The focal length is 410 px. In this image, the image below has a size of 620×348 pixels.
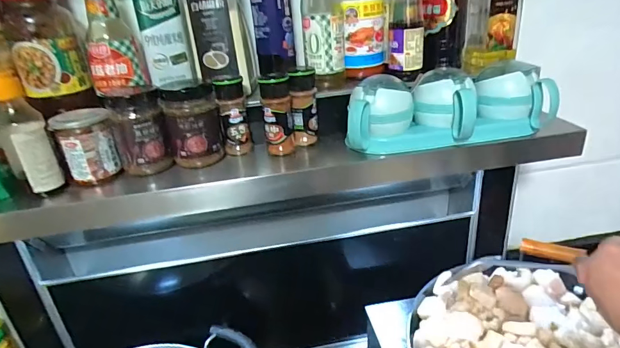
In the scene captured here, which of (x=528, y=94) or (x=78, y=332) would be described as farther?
(x=78, y=332)

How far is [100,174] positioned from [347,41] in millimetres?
386

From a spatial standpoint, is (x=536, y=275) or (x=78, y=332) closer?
(x=536, y=275)

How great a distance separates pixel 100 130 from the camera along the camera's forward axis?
0.498 meters

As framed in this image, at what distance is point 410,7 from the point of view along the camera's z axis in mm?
578

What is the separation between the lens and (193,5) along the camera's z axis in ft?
1.787

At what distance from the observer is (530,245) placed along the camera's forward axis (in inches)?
27.33

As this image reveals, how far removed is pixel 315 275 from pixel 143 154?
0.521 meters

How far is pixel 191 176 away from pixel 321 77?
0.238 meters

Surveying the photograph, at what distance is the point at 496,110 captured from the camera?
1.801ft

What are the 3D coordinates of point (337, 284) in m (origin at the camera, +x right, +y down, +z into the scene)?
(0.062, 0.251, 0.921)

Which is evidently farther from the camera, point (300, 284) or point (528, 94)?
point (300, 284)

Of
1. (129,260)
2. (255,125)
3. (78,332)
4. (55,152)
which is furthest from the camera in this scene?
(129,260)

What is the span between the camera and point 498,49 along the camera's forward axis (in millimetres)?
647

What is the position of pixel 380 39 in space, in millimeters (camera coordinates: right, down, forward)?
(106, -203, 615)

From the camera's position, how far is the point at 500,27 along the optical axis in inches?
24.74

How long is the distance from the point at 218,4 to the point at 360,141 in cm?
26.8

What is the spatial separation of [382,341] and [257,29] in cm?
52.9

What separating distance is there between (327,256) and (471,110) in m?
0.505

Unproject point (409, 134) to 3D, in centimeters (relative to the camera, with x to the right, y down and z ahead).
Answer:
(13.5, -5.4, 55.1)

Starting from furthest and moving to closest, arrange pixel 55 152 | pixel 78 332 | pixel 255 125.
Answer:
pixel 78 332 > pixel 255 125 > pixel 55 152

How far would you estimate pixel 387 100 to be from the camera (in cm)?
52.8

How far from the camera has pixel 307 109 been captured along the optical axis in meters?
0.552
